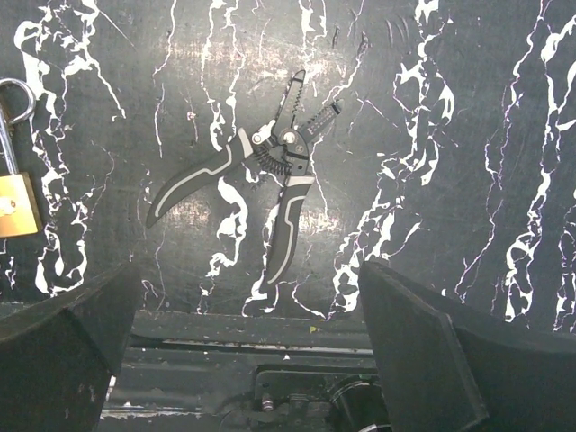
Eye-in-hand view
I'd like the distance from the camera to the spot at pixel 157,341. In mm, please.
331 mm

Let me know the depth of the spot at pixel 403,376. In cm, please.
10.9 cm

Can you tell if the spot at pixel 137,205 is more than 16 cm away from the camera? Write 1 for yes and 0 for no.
1

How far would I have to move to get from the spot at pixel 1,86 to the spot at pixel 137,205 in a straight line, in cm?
12.6 cm

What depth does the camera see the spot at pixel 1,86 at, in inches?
10.3 in

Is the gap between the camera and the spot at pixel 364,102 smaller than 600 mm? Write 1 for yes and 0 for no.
1

